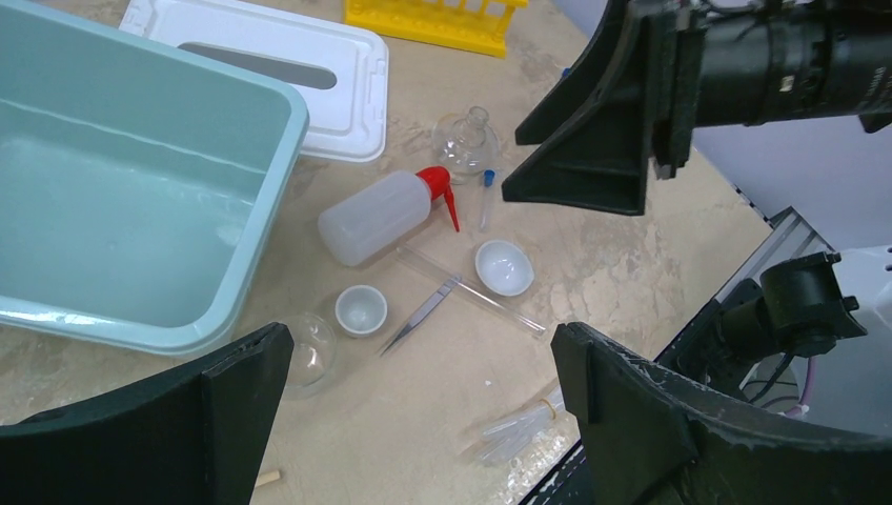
How much more forward travel do the fingers need to be level with the smaller white bowl located at (503, 265)? [centimeters]
Answer: 23.9 centimetres
How much more forward travel do the fingers need to be level with the squeeze bottle located at (372, 218)? [centimeters]
Answer: 23.1 centimetres
How much more forward travel do the fingers need to be level with the red nozzle located at (434, 174)? [centimeters]
Answer: 30.6 centimetres
How much more forward travel do the fingers need to be level with the teal tub located at (153, 136)? [centimeters]
Answer: 26.3 centimetres
Where does the teal tub located at (153, 136) sit laterally compared with the fingertips? [centimeters]
Answer: 25.6 centimetres to the left
